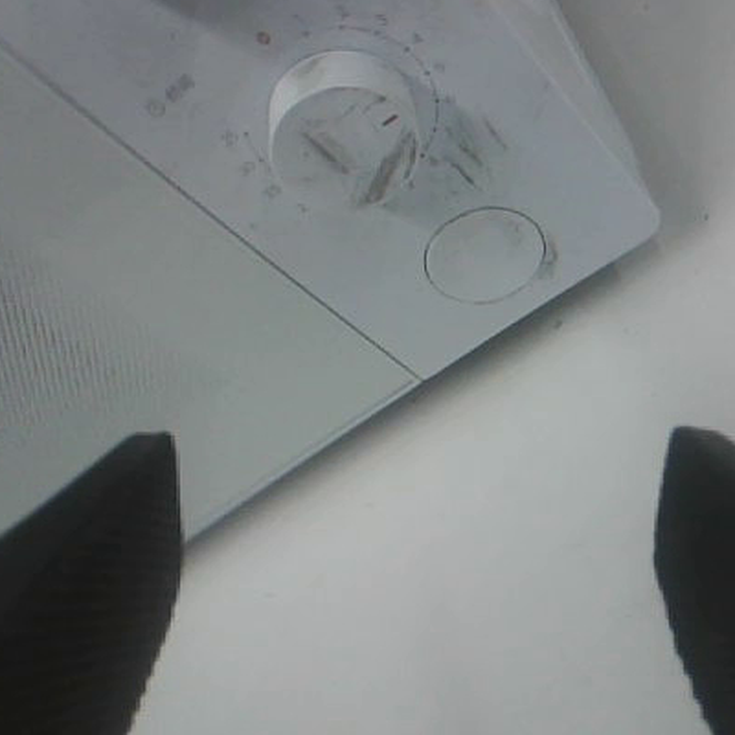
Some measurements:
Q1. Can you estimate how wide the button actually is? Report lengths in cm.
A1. That'd be about 3.5 cm.

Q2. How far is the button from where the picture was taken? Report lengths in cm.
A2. Looks like 26.5 cm.

